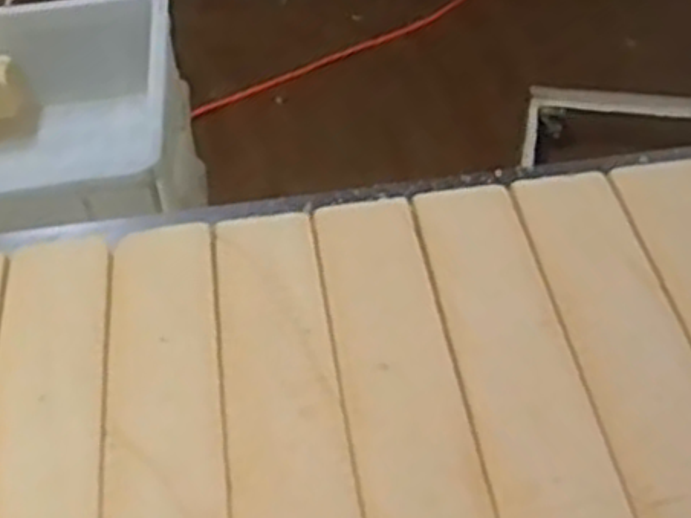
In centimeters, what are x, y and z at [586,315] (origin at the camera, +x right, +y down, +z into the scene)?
(17.0, 4.0, 69.8)

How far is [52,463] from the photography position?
0.621 m

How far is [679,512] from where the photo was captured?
57.2 cm

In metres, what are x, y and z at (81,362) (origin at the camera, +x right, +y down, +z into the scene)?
(-0.184, 0.073, 0.689)

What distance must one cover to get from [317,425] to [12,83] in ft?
2.954

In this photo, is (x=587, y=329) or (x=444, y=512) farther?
(x=587, y=329)

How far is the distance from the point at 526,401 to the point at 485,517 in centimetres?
9.3

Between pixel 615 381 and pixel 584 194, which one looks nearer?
pixel 615 381

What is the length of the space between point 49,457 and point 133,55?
2.840 ft

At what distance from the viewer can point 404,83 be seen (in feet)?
9.180

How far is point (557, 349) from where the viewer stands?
0.675m

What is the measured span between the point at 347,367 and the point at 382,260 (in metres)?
0.107

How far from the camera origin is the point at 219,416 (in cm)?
64.4

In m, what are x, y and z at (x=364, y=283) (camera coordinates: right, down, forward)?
(0.014, 0.018, 0.726)

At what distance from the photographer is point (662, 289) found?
0.712 metres

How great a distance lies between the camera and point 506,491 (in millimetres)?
590

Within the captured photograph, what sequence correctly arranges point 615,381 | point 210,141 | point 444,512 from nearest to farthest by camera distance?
1. point 444,512
2. point 615,381
3. point 210,141

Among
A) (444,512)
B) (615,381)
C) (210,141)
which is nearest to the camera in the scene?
(444,512)

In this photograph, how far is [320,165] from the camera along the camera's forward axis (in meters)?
2.559

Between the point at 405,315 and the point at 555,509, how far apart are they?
183 millimetres

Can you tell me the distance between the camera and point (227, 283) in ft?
2.416

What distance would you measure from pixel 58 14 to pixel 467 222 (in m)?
0.790

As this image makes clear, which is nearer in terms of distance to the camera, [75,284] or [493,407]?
[493,407]
